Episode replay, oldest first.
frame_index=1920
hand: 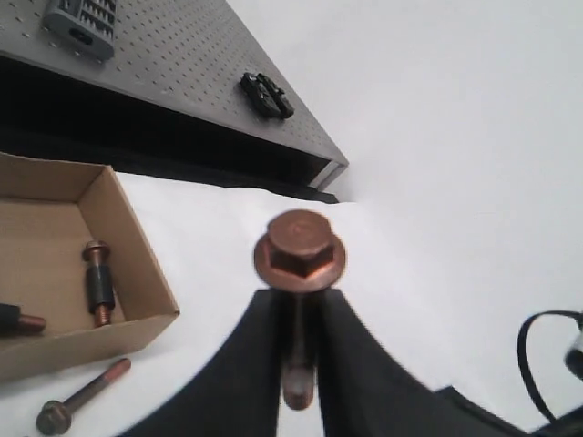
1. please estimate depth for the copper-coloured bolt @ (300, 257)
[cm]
Depth: 9.2 centimeters.
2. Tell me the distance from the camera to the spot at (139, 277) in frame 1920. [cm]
Around 34.8 centimeters.
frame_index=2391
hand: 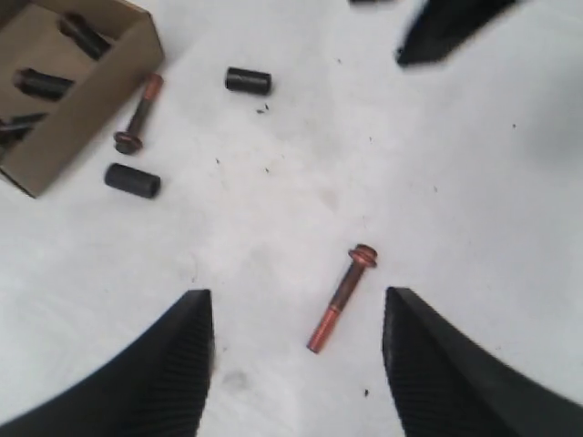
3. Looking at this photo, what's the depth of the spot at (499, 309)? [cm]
Estimated at 28.3 centimeters.
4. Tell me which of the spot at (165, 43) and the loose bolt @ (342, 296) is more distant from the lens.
The spot at (165, 43), by depth.
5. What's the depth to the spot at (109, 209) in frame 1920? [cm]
About 37.4 centimeters.
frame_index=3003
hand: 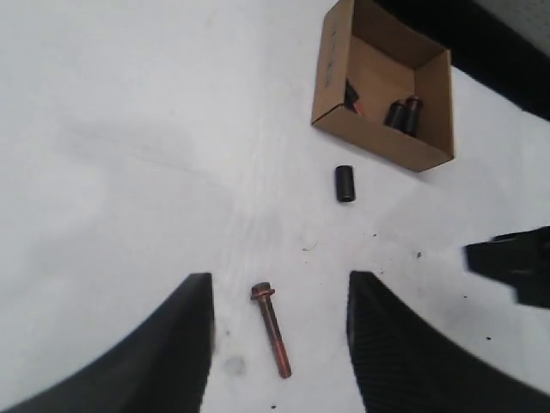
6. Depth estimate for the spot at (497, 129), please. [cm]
It's 59.4 centimeters away.
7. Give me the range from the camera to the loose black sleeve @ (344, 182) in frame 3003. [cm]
40.7 centimeters, roughly.
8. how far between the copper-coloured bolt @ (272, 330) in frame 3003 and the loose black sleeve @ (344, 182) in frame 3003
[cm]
Just about 15.6 centimeters.
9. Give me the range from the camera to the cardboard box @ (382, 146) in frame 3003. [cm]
About 44.2 centimeters.
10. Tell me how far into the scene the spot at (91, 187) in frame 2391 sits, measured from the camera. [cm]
Looks like 32.1 centimeters.
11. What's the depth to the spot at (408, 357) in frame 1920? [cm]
Approximately 64.1 centimeters.
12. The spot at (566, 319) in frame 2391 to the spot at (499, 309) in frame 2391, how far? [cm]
Looks like 4.1 centimeters.
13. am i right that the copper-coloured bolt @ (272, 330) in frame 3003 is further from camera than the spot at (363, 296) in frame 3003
Yes
